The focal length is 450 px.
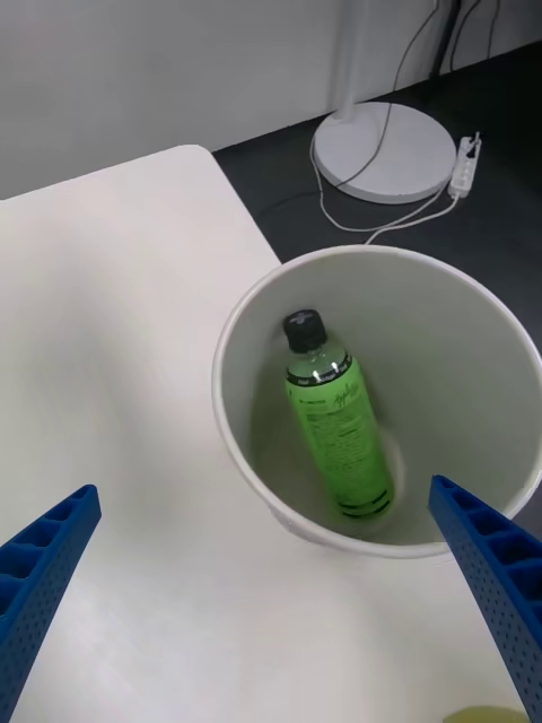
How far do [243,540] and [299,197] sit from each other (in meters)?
1.536

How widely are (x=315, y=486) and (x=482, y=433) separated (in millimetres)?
188

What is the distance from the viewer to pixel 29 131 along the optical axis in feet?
4.663

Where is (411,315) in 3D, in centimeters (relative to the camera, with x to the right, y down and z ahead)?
(11.7, -4.0, 35.6)

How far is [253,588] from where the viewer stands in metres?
0.424

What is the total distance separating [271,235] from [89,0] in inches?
33.24

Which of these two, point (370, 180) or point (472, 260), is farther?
point (370, 180)

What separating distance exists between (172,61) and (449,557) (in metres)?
1.654

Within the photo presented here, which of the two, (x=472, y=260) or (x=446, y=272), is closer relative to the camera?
(x=446, y=272)

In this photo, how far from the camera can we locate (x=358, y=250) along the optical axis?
319 millimetres

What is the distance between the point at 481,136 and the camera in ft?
6.295

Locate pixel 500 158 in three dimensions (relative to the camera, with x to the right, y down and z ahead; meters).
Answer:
(0.988, -0.869, 1.846)

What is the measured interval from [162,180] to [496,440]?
0.610 metres

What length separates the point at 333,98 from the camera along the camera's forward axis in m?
1.914

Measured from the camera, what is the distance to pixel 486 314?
0.307 m

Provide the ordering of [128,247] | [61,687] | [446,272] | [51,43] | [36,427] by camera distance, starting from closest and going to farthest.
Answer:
1. [446,272]
2. [61,687]
3. [36,427]
4. [128,247]
5. [51,43]

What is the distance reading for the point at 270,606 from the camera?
1.367ft

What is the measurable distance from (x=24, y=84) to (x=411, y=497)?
61.06 inches

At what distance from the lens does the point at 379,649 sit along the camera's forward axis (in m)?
0.400

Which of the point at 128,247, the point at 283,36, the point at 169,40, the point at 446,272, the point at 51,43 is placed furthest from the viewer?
the point at 283,36

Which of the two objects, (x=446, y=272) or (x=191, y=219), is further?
(x=191, y=219)

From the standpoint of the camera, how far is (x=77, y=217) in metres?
0.657

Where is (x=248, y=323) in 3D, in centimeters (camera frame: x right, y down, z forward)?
(-1.2, -2.9, 30.8)
